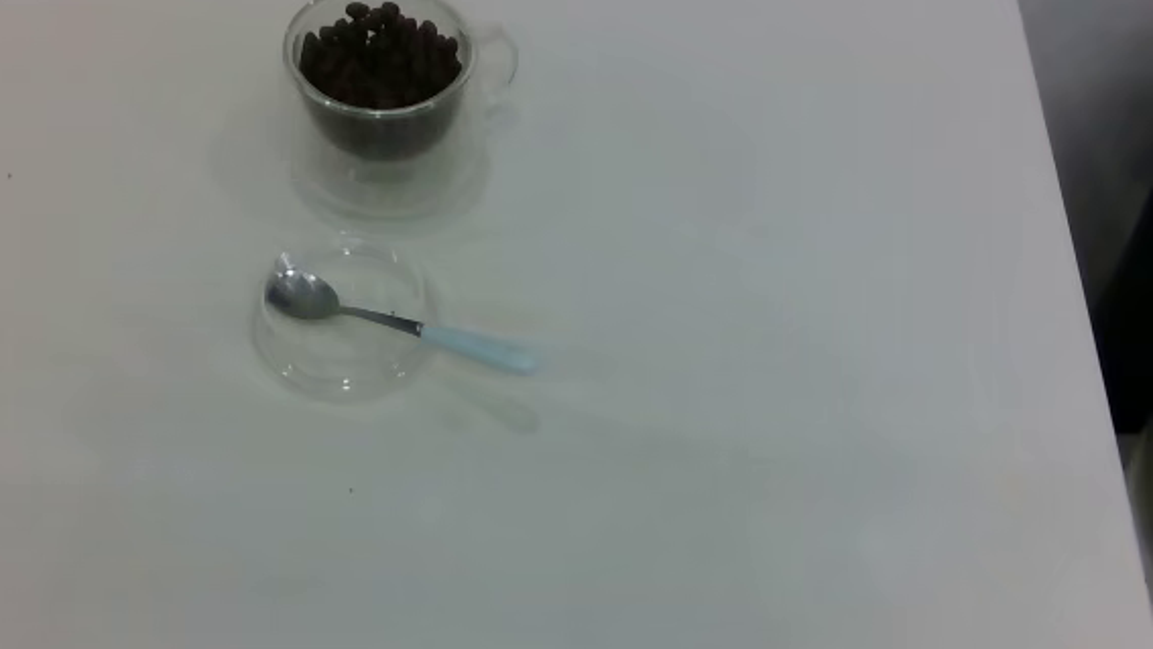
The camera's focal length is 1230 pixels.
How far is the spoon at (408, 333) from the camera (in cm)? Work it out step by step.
Real span ~ 12.3 cm
Endpoints: (271, 281), (516, 374)
Span in the image = sqrt((516 - 271)**2 + (374 - 281)**2) = 262 px
Distance = focal length * real span / span in the image = 1230 * 12.3 / 262 = 57.7 cm
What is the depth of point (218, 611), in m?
0.495
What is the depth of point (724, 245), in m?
0.606
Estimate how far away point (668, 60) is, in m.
0.674
